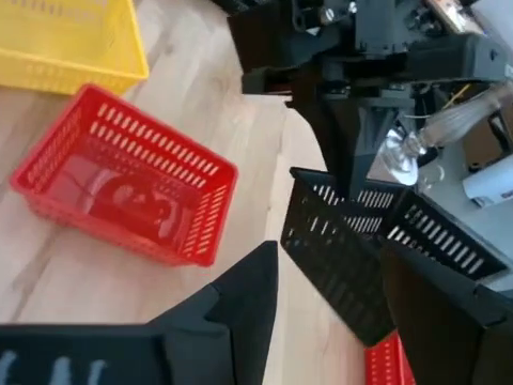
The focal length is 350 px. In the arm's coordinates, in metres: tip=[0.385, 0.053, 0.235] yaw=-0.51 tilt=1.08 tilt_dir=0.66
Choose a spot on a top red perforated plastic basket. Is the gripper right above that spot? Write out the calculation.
Top red perforated plastic basket: at (115, 175)
Going straight down, the gripper lands at: (127, 357)
Offset right in the image: about -0.052 m
Offset up in the image: about 0.152 m
Image right, in the arm's axes = (cos(yaw), sin(yaw)) = (cos(-0.51), sin(-0.51)) = (0.873, -0.488)
Image up, in the arm's axes = (-sin(yaw), cos(yaw)) = (0.488, 0.873)
Move = offset right * image right + offset up * image up = -0.052 * (0.873, -0.488) + 0.152 * (0.488, 0.873) = (0.029, 0.158) m
New position = tip + move = (0.385, 0.053) + (0.029, 0.158) = (0.414, 0.211) m
Distance to move = sqrt(0.029^2 + 0.158^2) = 0.161 m
Lined up (within 0.02 m)? 0.161 >= 0.02, so no
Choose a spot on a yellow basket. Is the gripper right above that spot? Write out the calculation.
Yellow basket: at (51, 46)
Going straight down, the gripper lands at: (127, 357)
Offset right in the image: about -0.144 m
Offset up in the image: about 0.264 m
Image right, in the arm's axes = (cos(yaw), sin(yaw)) = (cos(-0.51), sin(-0.51)) = (0.873, -0.488)
Image up, in the arm's axes = (-sin(yaw), cos(yaw)) = (0.488, 0.873)
Move = offset right * image right + offset up * image up = -0.144 * (0.873, -0.488) + 0.264 * (0.488, 0.873) = (0.003, 0.301) m
New position = tip + move = (0.385, 0.053) + (0.003, 0.301) = (0.388, 0.354) m
Distance to move = sqrt(0.003^2 + 0.301^2) = 0.301 m
Lined up (within 0.02 m)? 0.301 >= 0.02, so no
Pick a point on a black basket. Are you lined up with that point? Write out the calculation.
Black basket: at (333, 226)
Going straight down, the gripper lands at: (127, 357)
Offset right in the image: about 0.041 m
Offset up in the image: about 0.043 m
Image right, in the arm's axes = (cos(yaw), sin(yaw)) = (cos(-0.51), sin(-0.51)) = (0.873, -0.488)
Image up, in the arm's axes = (-sin(yaw), cos(yaw)) = (0.488, 0.873)
Move = offset right * image right + offset up * image up = 0.041 * (0.873, -0.488) + 0.043 * (0.488, 0.873) = (0.057, 0.018) m
New position = tip + move = (0.385, 0.053) + (0.057, 0.018) = (0.442, 0.071) m
Distance to move = sqrt(0.057^2 + 0.018^2) = 0.060 m
Lined up (within 0.02 m)? 0.060 >= 0.02, so no
